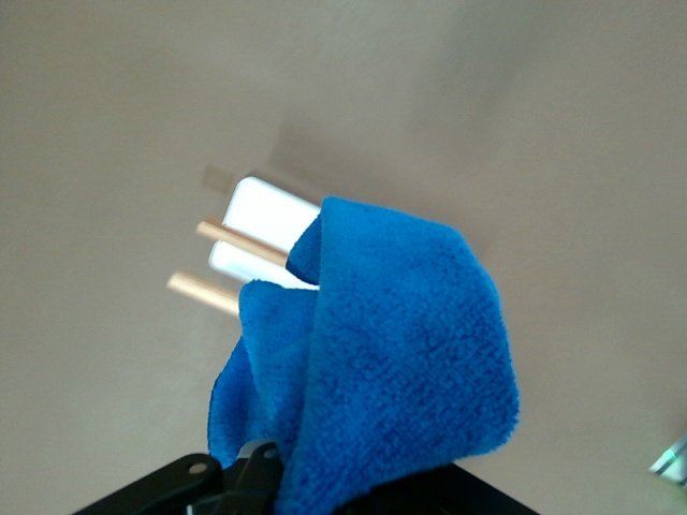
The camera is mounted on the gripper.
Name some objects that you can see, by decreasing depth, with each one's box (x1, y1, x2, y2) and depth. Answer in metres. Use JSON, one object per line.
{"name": "wooden stick", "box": [195, 217, 288, 267], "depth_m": 0.331}
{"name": "wooden stick", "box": [167, 271, 238, 315], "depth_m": 0.320}

